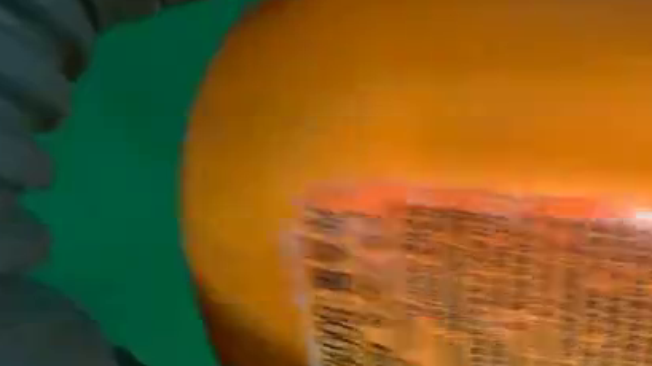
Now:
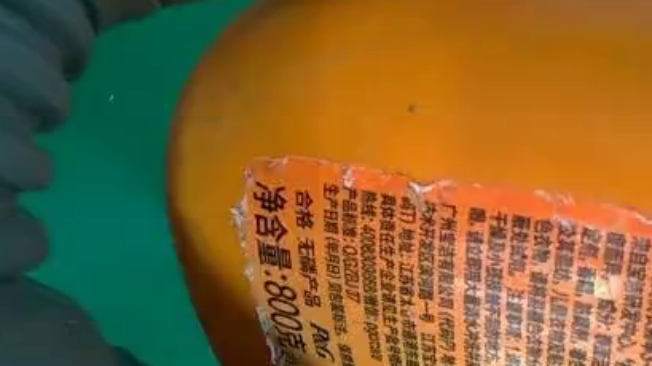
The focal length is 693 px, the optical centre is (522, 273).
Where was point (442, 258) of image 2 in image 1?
moved
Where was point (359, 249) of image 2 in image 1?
moved
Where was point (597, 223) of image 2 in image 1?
moved
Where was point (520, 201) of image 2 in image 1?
moved
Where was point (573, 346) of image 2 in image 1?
moved
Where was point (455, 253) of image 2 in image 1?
moved
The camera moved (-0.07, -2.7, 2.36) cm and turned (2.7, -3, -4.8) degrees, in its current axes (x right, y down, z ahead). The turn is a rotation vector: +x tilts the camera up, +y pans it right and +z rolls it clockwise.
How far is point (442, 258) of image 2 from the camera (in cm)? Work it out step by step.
In image 1: it moved, so can't triangulate
Depth by eye ≈ 8.5 cm
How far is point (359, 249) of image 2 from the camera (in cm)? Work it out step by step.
In image 1: it moved, so can't triangulate
Depth by eye ≈ 9.0 cm
